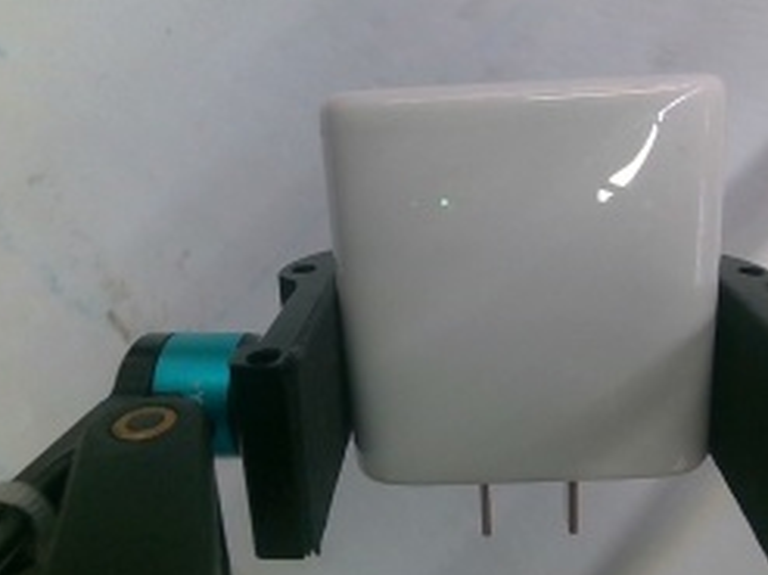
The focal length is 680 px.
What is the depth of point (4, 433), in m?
0.19
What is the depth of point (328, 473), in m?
0.09
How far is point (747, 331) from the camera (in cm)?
8.7
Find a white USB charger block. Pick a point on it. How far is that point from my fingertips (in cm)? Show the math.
Where the fingertips would meet: at (518, 340), depth ~ 11.4 cm
White USB charger block: at (527, 194), depth ~ 8.6 cm
Ahead = object depth - fingertip depth = 8.6 - 11.4 = -2.8 cm
Right of the fingertips ~ -0.1 cm
Down from the fingertips ~ -2.0 cm
Straight-line distance = sqrt(ahead**2 + right**2 + down**2) = sqrt((-2.8)**2 + (-0.1)**2 + (-2.0)**2) = 3.4 cm
